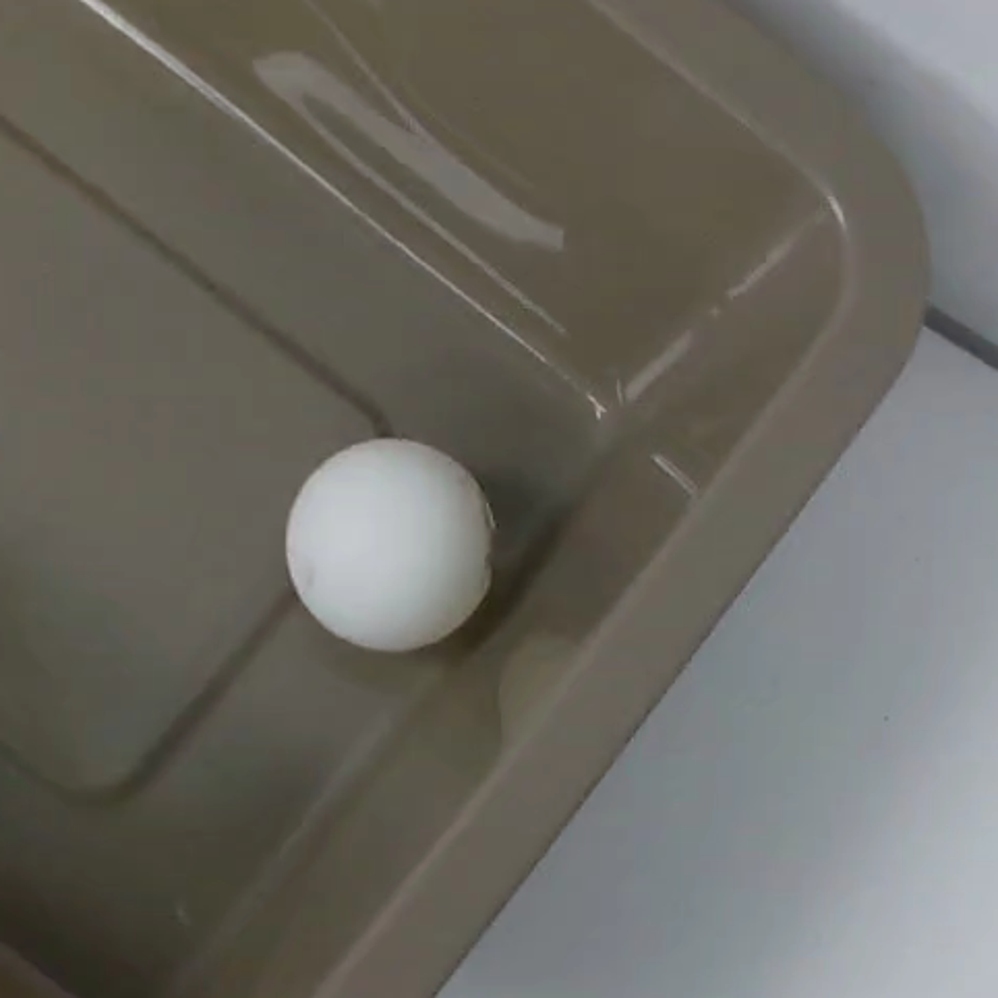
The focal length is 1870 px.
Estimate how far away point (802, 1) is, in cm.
33.6
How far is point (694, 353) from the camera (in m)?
0.355
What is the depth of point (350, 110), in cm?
36.9
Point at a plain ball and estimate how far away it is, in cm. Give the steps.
Pixel: (394, 508)
Edges: (389, 439), (389, 651)
Span in the image = 651 - 439 = 212 px
Physical span ≈ 3.9 cm
Depth = focal length * physical span / span in the image = 1870 * 3.9 / 212 = 34.4 cm
